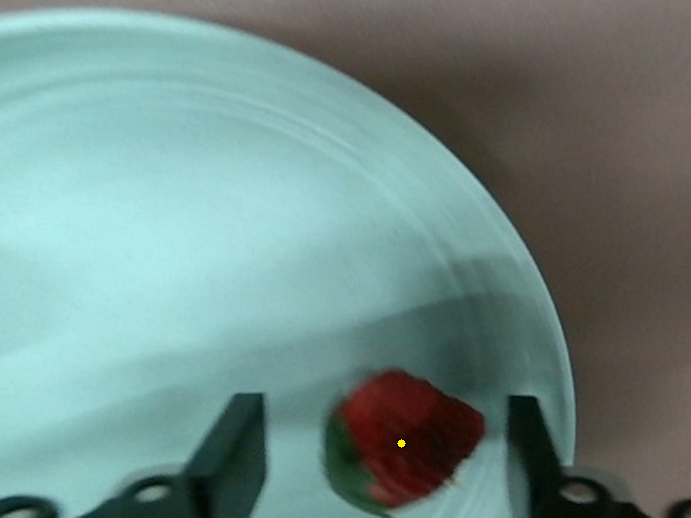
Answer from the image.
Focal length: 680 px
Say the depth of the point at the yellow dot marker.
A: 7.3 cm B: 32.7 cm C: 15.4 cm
C
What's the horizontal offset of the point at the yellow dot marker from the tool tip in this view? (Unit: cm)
0.4 cm right
